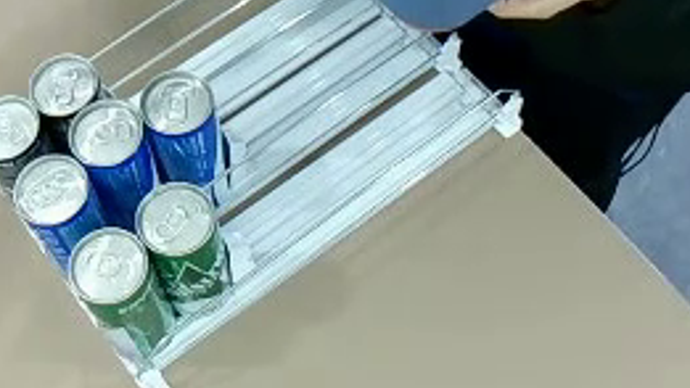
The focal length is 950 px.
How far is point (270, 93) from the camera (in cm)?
80.7
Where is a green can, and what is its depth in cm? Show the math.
Location: (175, 217)
Endpoints: (151, 254), (219, 232)
Apparent size = sqrt((219 - 151)**2 + (254 - 232)**2) = 71 px
True size ~ 4.6 cm
Depth = focal length * true size / apparent size = 950 * 4.6 / 71 = 61.5 cm
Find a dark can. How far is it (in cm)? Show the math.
Location: (56, 204)
Endpoints: (30, 167), (85, 234)
Apparent size = sqrt((85 - 30)**2 + (234 - 167)**2) = 87 px
True size ~ 6.0 cm
Depth = focal length * true size / apparent size = 950 * 6.0 / 87 = 65.5 cm
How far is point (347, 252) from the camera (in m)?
0.75
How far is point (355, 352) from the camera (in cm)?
71.2
